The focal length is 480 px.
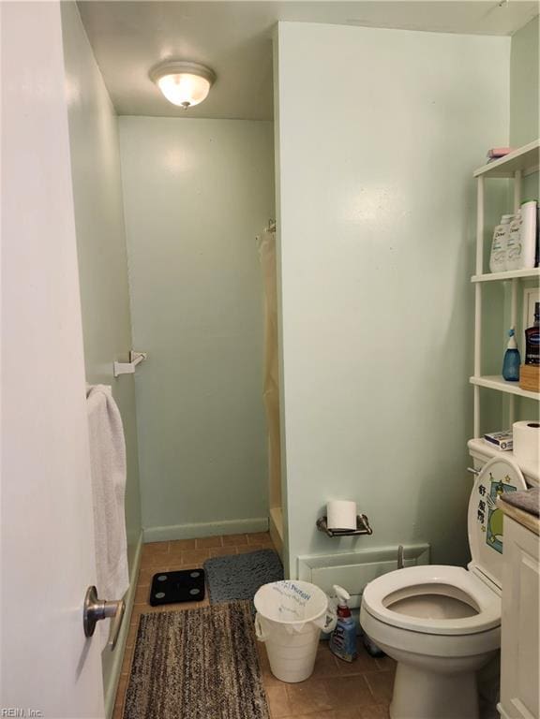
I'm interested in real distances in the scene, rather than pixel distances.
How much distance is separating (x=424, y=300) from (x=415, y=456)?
69 centimetres

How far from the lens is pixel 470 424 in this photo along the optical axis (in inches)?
85.2

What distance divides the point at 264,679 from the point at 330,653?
310 mm

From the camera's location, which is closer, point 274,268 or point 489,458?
point 489,458

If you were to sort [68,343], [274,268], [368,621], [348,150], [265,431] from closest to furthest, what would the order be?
[68,343], [368,621], [348,150], [274,268], [265,431]

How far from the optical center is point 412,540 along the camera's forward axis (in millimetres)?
2166

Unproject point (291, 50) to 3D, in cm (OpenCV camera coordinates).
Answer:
(8, -121, 187)

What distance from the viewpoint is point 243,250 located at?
2943 millimetres

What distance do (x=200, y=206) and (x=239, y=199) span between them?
0.79 feet

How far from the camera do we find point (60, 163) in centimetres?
72

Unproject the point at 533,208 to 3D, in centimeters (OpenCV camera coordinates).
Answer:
(93, -53, 169)

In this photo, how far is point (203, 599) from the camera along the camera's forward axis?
7.88ft

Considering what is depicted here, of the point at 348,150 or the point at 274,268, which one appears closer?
the point at 348,150

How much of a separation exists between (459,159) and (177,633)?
241 cm

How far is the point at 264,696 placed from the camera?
1783mm

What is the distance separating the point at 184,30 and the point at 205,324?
1515 mm

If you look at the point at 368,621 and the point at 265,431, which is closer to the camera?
the point at 368,621

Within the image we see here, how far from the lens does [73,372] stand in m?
0.76

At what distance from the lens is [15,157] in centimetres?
51

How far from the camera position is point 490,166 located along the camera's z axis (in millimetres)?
1833

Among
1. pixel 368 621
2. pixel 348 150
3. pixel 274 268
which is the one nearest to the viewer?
pixel 368 621

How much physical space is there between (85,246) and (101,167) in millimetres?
609

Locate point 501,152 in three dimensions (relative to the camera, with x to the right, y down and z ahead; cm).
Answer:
(89, -80, 185)
